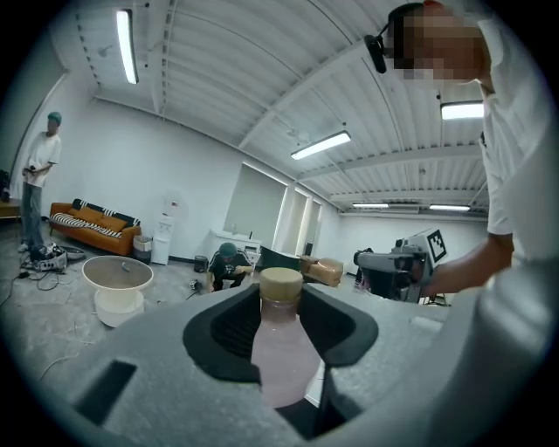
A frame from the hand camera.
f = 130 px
**What is the distance between the camera and point x=306, y=143?**
I'd say 2.43 m.

**What is the distance between the camera and point x=166, y=257?**
I'd say 1.89 m.

**What is the distance between the camera and point x=223, y=217?**
I'd say 2.86 m.

